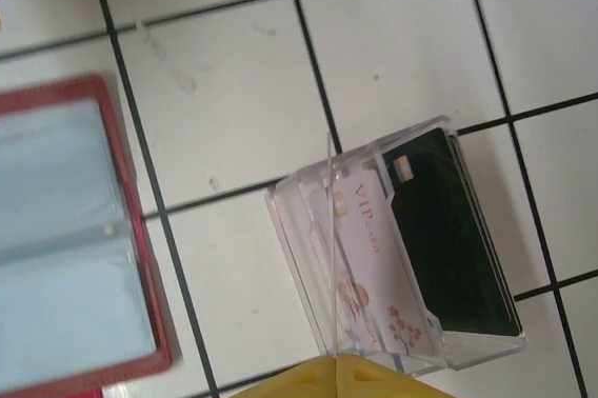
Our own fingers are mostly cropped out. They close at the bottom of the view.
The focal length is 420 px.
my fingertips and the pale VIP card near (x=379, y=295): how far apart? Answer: Straight-line range from the fingertips to the pale VIP card near (x=379, y=295): 10.6 cm.
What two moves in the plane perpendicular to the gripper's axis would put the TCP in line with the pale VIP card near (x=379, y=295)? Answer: In the end effector's frame, pointing the fingers straight at the pale VIP card near (x=379, y=295) calls for a shift of 2.3 cm to the right and 4.5 cm down.
